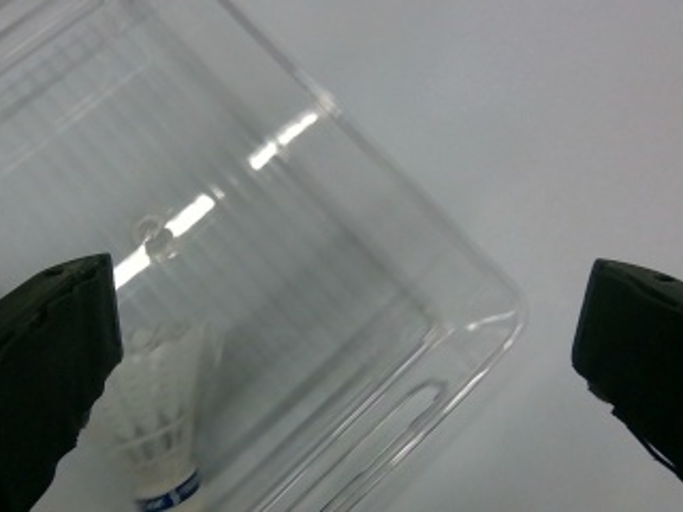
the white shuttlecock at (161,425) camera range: 0.195 metres
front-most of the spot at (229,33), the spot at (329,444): The spot at (329,444)
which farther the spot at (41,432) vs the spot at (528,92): The spot at (528,92)
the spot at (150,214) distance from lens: 0.217 metres
